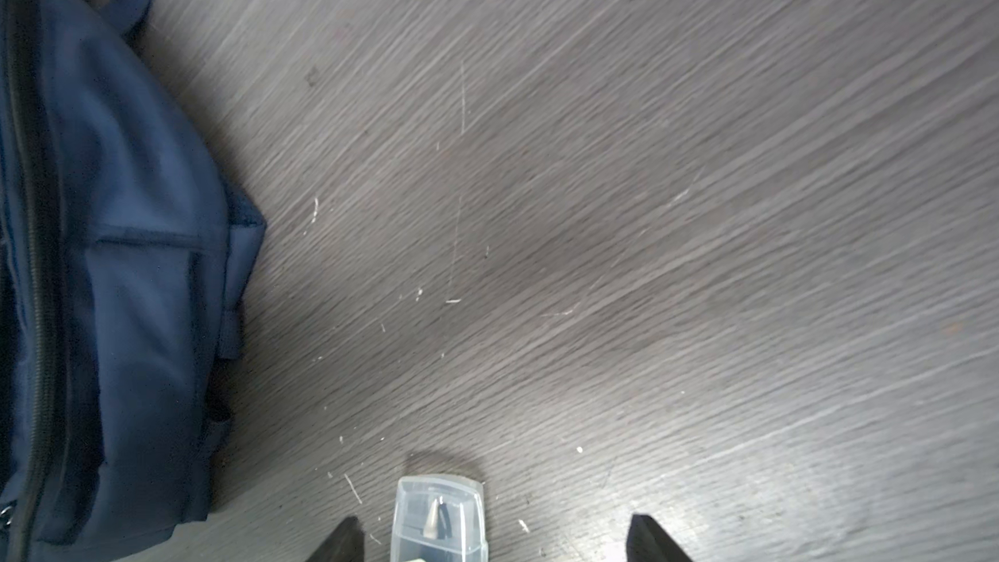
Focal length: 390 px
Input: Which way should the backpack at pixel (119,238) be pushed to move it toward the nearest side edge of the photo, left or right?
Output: left
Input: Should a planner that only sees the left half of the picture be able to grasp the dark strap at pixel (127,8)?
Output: yes
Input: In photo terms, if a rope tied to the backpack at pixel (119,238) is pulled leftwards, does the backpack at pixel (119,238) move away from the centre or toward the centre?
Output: away from the centre
